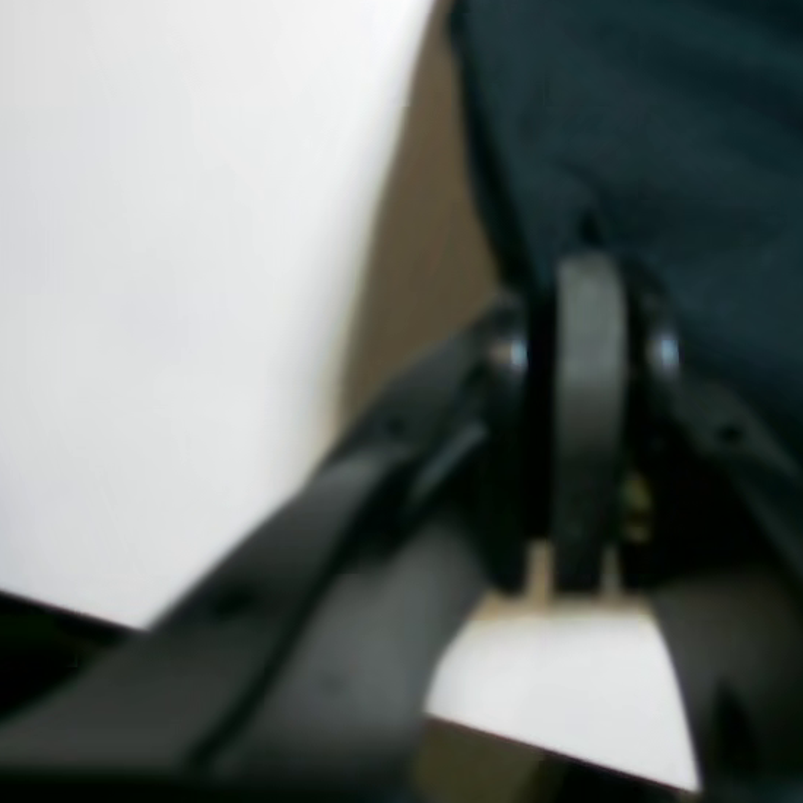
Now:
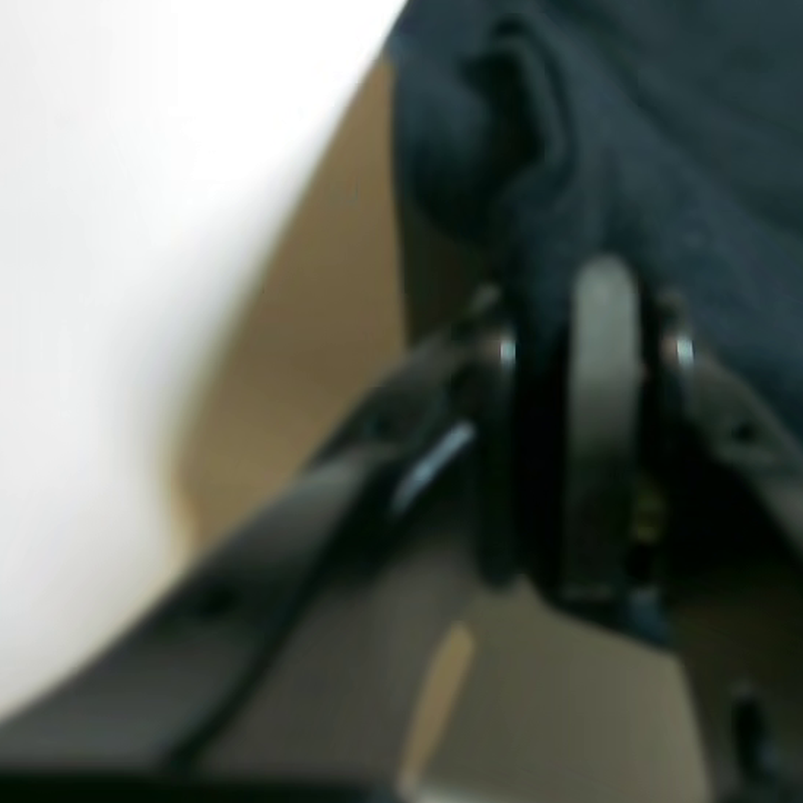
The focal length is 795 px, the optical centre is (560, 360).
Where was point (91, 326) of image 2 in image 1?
out of view
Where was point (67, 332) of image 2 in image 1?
out of view
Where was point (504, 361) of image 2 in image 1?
on the gripper
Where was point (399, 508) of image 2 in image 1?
on the gripper
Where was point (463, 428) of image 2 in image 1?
on the gripper
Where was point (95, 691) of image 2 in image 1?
on the gripper
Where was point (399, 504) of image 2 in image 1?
on the gripper
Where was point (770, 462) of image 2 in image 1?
on the gripper
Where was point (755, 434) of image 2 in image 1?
on the gripper
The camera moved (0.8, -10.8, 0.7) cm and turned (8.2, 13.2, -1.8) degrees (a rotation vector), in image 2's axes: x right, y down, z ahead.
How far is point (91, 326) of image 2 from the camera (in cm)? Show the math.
Same point in image 1: out of view, so can't triangulate
Depth ~ 15.8 cm
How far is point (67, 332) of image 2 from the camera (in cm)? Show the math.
Same point in image 1: out of view, so can't triangulate
Depth ~ 15.6 cm
